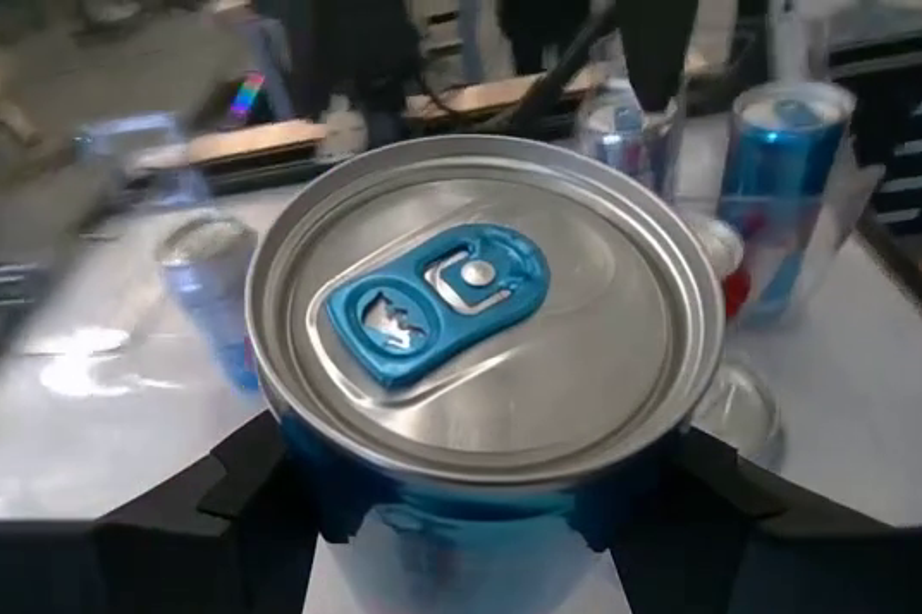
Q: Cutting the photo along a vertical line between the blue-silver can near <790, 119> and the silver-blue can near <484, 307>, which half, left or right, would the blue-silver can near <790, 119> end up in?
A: right
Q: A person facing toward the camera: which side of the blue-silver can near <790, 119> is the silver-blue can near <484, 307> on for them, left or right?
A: right
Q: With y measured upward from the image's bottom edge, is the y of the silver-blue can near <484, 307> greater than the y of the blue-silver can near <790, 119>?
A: no
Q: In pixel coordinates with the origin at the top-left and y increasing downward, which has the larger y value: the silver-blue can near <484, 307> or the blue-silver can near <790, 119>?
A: the silver-blue can
